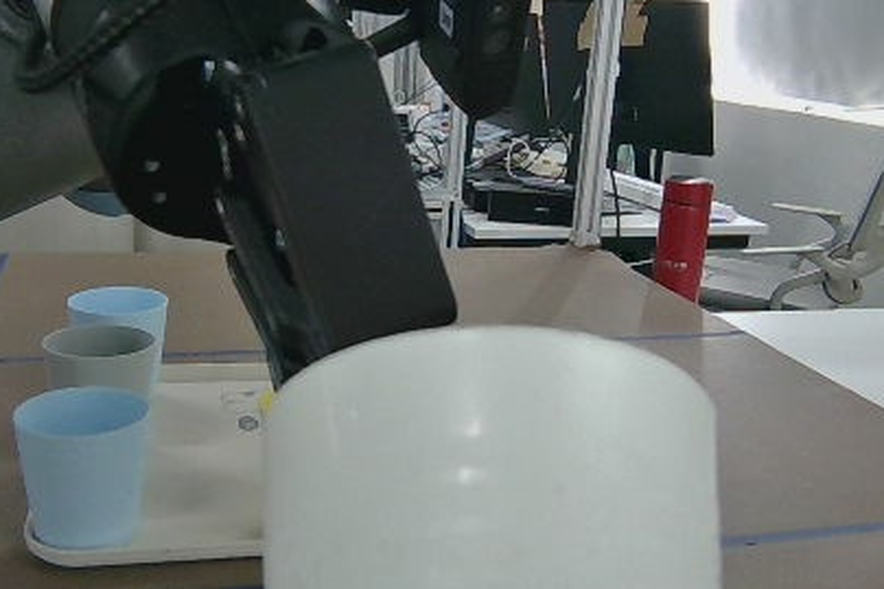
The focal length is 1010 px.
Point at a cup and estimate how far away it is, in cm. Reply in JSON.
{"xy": [64, 478], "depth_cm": 56.4}
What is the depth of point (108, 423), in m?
0.617
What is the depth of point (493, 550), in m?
0.140
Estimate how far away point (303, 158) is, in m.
0.240
